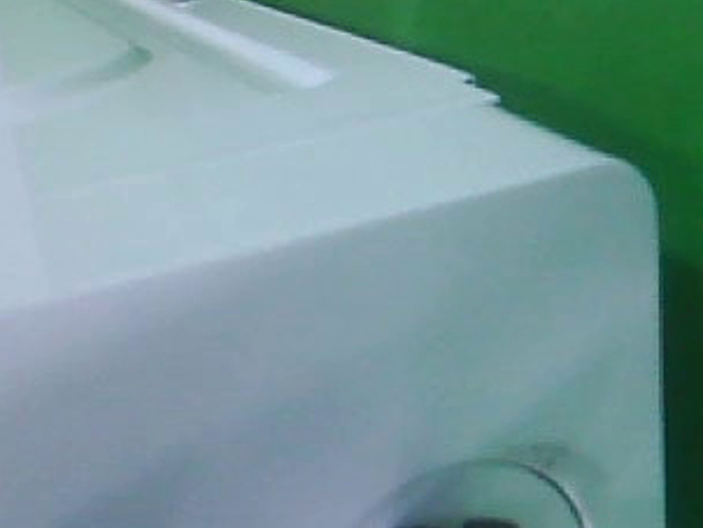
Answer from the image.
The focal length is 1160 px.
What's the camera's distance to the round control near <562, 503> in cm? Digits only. 12.2
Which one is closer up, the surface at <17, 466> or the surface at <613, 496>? surface at <17, 466>
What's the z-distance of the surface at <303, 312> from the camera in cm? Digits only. 10.5
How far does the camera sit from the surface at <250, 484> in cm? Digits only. 10.7
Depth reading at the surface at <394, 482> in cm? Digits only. 11.3
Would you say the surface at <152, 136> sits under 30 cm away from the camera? yep
